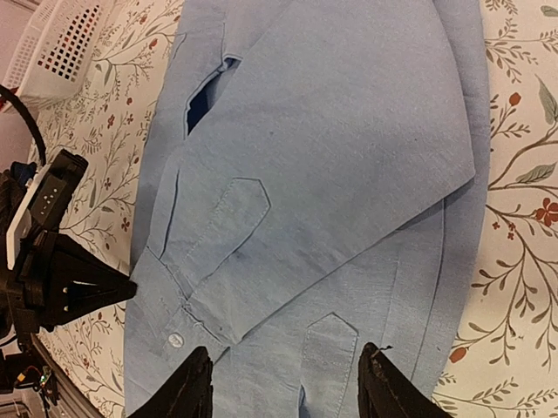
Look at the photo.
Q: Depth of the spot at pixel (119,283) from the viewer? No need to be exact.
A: Around 22 cm
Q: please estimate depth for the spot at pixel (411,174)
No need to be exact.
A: Around 14 cm
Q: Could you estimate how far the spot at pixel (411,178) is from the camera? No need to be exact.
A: Around 14 cm
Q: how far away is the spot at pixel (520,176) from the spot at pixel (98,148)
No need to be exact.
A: Around 40 cm
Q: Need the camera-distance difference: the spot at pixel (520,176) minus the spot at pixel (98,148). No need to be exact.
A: Around -19 cm
